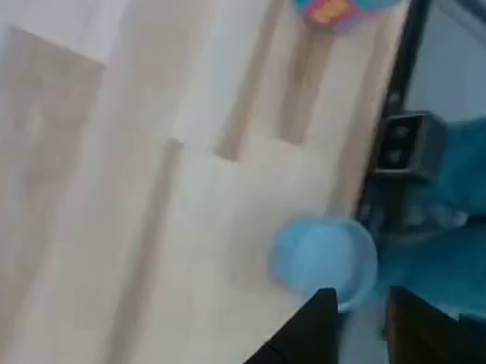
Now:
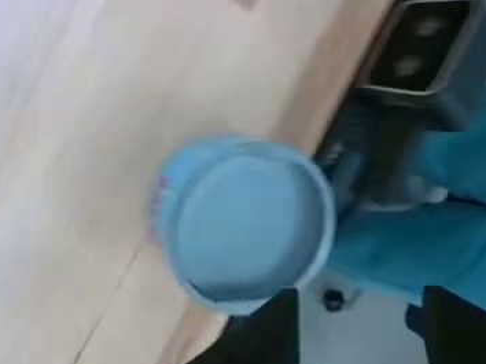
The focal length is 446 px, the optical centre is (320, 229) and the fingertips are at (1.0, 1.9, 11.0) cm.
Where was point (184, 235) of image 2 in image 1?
[293, 275]
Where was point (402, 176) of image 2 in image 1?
[408, 217]
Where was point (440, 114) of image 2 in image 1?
[418, 178]
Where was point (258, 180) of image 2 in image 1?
[328, 238]
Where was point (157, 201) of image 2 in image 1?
[275, 259]
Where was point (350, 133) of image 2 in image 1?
[372, 197]
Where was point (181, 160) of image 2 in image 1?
[285, 234]
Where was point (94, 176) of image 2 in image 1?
[241, 252]
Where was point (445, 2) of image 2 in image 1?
[407, 117]
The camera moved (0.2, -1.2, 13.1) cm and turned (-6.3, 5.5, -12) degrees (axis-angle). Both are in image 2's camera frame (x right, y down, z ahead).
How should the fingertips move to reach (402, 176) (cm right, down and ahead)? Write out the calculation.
Match in image 1: (408, 217)
Lens distortion: small
Corrected for the turn = (408, 217) rotated by (6.3, -5.5, 12) degrees = (371, 182)
Shift in x = 371 − 402 = -31 px
Pixels from centre = 371 − 320 = 51 px
Depth = (focal length × move right − pixels from centre × move ahead) / shift = (446 × 0.2 − 51 × 13.1) / (-31) = (89.2 − 668.1) / (-31) = -578.9 / (-31) = 18.7 cm
Right of the camera = (x − centre x) × depth / focal length = (402 − 320) × 18.7 / 446 = 3.4 cm
Down from the camera = (y − centre y) × depth / focal length = (176 − 229) × 18.7 / 446 = -2.2 cm
Offset = (right, down, depth) − fingertips = (3.4, -2.2, 18.7) − (1.0, 1.9, 11.0) = (2.4, -4.1, 7.7) cm
Between the fingers? no
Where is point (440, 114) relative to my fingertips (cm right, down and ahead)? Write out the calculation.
Match in image 1: (418, 178)
Lens distortion: small
Corrected for the turn = (418, 178) rotated by (6.3, -5.5, 12) degrees = (389, 146)
Shift in x = 389 − 440 = -51 px
Pixels from centre = 389 − 320 = 69 px
Depth = (focal length × move right − pixels from centre × move ahead) / shift = (446 × 0.2 − 69 × 13.1) / (-51) = (89.2 − 903.9) / (-51) = -814.7 / (-51) = 16.0 cm
Right of the camera = (x − centre x) × depth / focal length = (440 − 320) × 16.0 / 446 = 4.3 cm
Down from the camera = (y − centre y) × depth / focal length = (114 − 229) × 16.0 / 446 = -4.1 cm
Offset = (right, down, depth) − fingertips = (4.3, -4.1, 16.0) − (1.0, 1.9, 11.0) = (3.3, -6.0, 5.0) cm
Between the fingers? no
